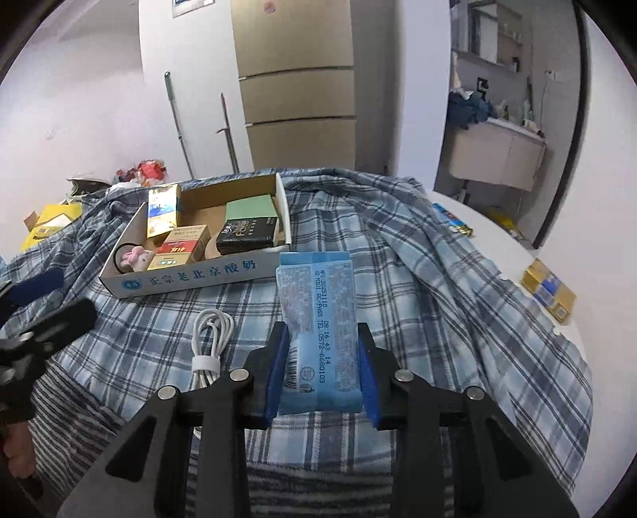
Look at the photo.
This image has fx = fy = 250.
Question: What distance separates pixel (x=217, y=158) from pixel (x=183, y=112) (centimetres)?
Answer: 47.4

Question: Pixel (x=184, y=271) and pixel (x=213, y=144): distance (centimetres)?
Answer: 167.7

Question: Taking 20 centimeters as the threshold, is pixel (x=140, y=215) beyond it from the camera?
Answer: yes

Question: Need depth of pixel (x=159, y=207) from the camera. Report lengths in centimetres.
Answer: 30.7

Question: Estimate the camera's range to pixel (x=217, y=158). Report lengths in centimetres.
Answer: 159.2

